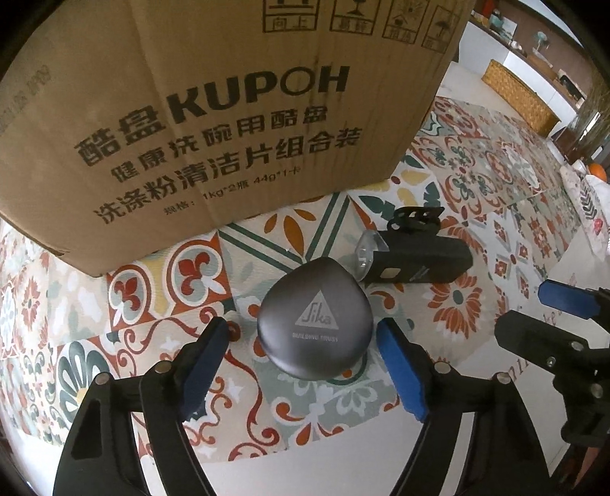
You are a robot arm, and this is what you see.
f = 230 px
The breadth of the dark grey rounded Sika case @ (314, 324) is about 2.0 in.
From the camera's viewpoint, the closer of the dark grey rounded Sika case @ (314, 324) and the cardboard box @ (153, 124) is the cardboard box.
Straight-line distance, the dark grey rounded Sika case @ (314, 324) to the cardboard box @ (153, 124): 3.9 in.
